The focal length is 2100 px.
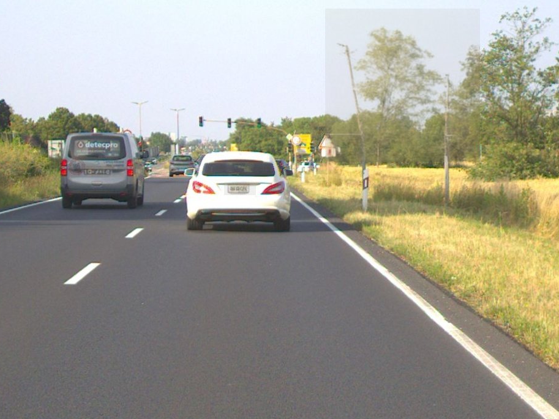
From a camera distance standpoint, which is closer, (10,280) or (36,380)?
(36,380)

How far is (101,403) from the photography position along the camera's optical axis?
41.4 ft

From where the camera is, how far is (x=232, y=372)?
1429 centimetres

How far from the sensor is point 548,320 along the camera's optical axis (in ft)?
59.7

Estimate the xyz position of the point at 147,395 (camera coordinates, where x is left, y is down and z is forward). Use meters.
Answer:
(0.81, 1.14, 12.92)

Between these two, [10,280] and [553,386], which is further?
[10,280]

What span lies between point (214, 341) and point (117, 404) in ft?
12.7

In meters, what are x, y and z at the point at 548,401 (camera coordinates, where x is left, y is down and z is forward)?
(-1.61, 1.14, 12.61)

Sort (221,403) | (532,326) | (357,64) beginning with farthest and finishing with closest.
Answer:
1. (357,64)
2. (532,326)
3. (221,403)

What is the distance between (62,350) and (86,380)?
1749 millimetres

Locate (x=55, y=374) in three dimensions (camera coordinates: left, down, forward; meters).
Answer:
(1.51, 1.10, 14.15)

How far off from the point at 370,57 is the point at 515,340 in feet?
147

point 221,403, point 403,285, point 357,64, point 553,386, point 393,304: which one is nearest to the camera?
point 221,403

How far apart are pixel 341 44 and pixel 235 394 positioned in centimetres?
4863

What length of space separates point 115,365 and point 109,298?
5.80 metres

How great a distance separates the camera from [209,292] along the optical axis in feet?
71.9

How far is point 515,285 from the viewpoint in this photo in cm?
2330

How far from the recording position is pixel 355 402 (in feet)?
41.4

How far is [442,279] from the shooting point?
81.1 feet

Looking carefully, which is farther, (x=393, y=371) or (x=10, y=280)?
(x=10, y=280)

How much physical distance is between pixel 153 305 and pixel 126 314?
3.05ft

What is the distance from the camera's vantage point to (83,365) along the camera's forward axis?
14.4 meters

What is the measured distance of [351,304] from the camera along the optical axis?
20.1m
